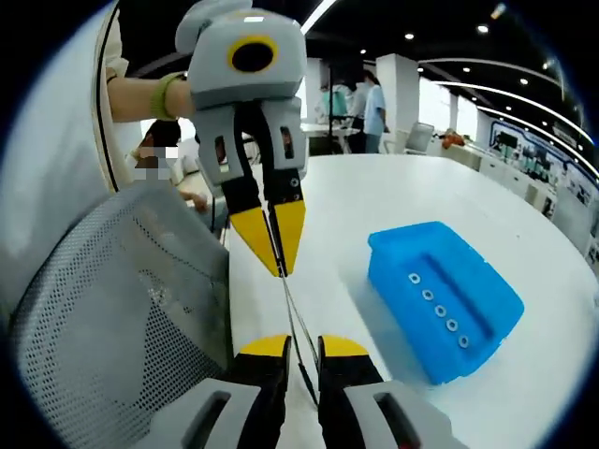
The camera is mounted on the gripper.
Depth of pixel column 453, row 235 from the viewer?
7.5 in
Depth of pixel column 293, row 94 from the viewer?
4.7 in
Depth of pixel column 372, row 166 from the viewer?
23.9 in
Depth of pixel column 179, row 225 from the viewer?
8.1 in
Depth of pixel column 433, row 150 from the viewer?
86.1 in
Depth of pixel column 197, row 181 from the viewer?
120.0 in
